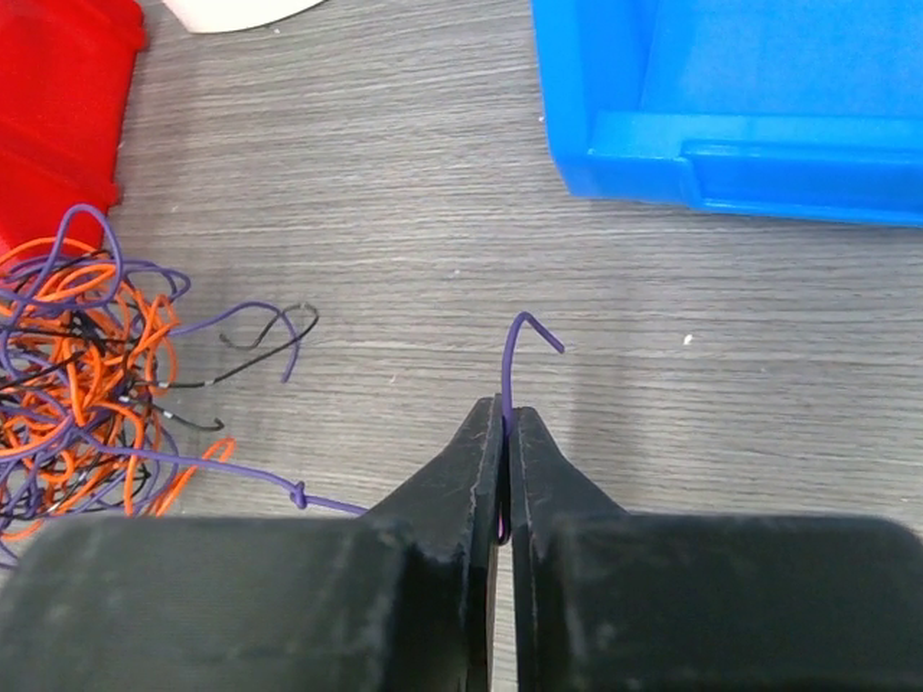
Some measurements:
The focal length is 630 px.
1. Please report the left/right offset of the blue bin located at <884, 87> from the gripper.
12.8 centimeters right
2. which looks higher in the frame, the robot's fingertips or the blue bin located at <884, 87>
the blue bin located at <884, 87>
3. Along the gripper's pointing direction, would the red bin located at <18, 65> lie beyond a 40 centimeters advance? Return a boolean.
false
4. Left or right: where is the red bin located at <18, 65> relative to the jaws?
left
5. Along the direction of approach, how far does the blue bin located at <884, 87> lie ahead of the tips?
about 12.1 centimeters
